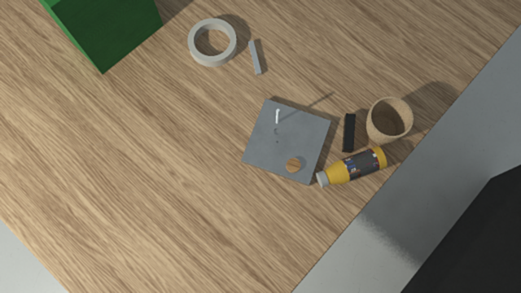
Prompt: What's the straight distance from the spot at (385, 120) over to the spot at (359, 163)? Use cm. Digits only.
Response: 12.7

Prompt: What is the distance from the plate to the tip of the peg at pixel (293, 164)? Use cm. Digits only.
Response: 0.9

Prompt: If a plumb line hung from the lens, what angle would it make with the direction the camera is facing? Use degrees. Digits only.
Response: 16

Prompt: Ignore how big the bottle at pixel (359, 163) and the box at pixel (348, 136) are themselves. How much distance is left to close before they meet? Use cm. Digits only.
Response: 0.9

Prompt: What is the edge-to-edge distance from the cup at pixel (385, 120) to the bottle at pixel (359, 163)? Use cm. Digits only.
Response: 1.0

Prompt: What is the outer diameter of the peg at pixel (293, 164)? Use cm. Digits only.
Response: 2.8

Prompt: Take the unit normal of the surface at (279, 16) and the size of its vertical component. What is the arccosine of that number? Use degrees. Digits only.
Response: 0

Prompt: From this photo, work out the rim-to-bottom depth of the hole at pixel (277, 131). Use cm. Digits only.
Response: 0.4

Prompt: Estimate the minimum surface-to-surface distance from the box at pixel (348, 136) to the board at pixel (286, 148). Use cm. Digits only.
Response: 2.6

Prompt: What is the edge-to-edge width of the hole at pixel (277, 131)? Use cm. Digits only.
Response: 1.4

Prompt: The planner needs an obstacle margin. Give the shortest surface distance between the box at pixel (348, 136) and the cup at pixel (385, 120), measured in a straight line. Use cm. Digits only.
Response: 2.1

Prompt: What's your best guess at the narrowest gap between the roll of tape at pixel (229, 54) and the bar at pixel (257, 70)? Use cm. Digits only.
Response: 2.4

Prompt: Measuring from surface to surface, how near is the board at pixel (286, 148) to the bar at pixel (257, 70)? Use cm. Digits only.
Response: 5.8

